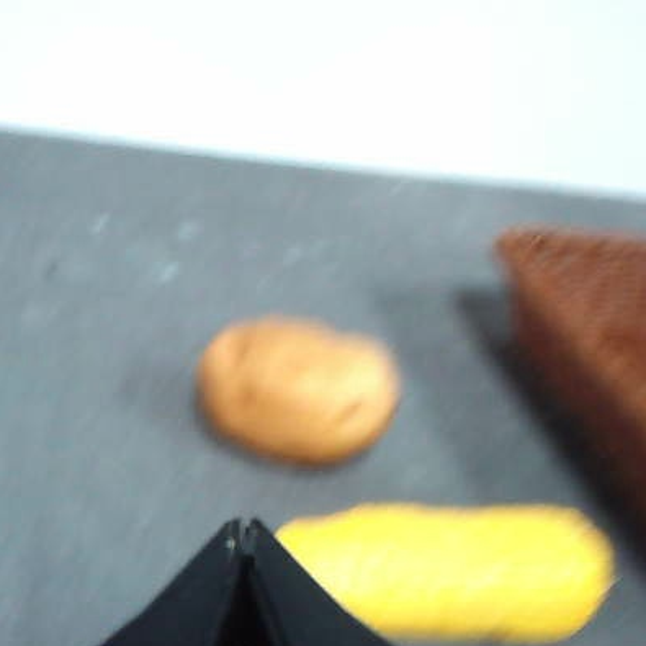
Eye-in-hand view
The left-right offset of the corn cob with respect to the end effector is 0.074 m right.
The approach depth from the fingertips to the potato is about 0.186 m.
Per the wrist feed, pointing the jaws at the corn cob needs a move down.
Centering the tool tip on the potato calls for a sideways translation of 0.023 m right.
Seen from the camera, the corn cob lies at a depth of 0.262 m.
